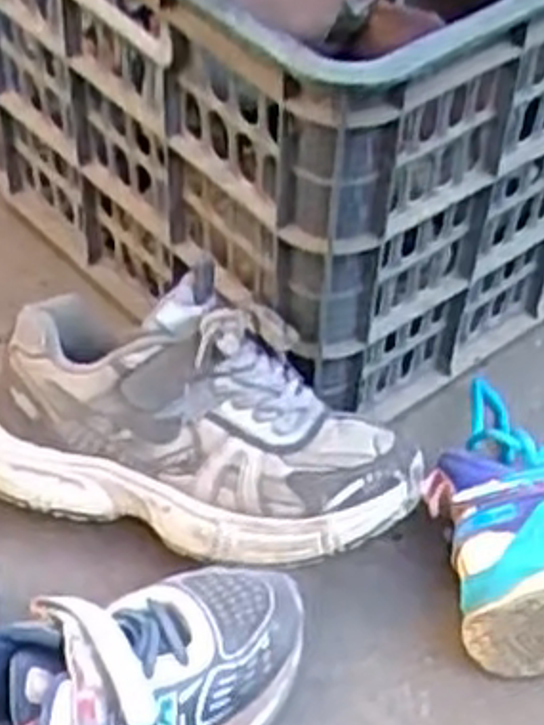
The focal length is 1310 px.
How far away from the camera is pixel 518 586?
63.1 cm

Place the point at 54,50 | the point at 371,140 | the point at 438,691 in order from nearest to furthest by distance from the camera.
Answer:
the point at 371,140
the point at 438,691
the point at 54,50

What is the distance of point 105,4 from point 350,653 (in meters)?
0.372

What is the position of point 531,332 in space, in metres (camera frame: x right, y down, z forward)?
(0.169, -0.019, 0.851)

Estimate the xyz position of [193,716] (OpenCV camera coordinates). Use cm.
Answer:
(-3.7, 16.8, 61.1)

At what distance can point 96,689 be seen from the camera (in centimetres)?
59.3

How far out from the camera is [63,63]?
76.6cm

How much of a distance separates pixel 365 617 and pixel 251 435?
12.0 centimetres

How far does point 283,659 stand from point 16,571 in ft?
0.558

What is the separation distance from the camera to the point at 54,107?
0.820 metres

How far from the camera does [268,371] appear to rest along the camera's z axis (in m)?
0.689

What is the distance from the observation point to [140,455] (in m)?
0.679

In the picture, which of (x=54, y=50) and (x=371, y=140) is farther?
(x=54, y=50)

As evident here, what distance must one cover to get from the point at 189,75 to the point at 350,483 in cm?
22.2

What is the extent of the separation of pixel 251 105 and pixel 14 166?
32.9cm

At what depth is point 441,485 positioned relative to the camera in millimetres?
716

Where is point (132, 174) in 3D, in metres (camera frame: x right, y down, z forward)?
(-0.082, -0.110, 0.783)

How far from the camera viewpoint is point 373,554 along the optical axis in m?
0.727

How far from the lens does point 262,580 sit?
655 millimetres

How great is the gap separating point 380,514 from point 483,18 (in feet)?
0.809

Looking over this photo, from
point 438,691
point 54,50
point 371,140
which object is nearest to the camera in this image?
point 371,140

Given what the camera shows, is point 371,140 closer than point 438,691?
Yes

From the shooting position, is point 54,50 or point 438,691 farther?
point 54,50
